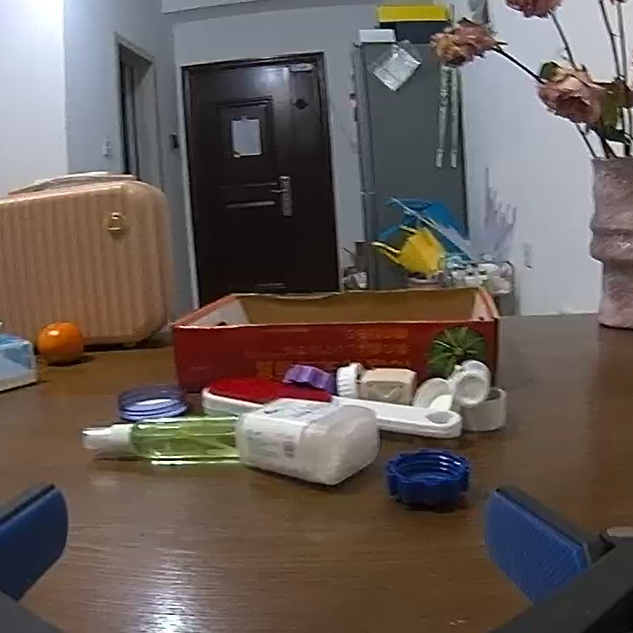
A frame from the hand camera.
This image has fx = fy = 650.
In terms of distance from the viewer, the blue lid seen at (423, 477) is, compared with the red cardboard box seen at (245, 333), closer.
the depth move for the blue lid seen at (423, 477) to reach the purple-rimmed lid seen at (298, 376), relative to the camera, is farther
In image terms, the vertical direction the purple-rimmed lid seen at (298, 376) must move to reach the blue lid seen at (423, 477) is down.
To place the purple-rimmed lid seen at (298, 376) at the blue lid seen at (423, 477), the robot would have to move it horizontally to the right in the image.
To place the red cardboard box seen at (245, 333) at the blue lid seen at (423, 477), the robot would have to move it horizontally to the right in the image.
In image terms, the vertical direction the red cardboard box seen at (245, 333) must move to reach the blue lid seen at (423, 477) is down.
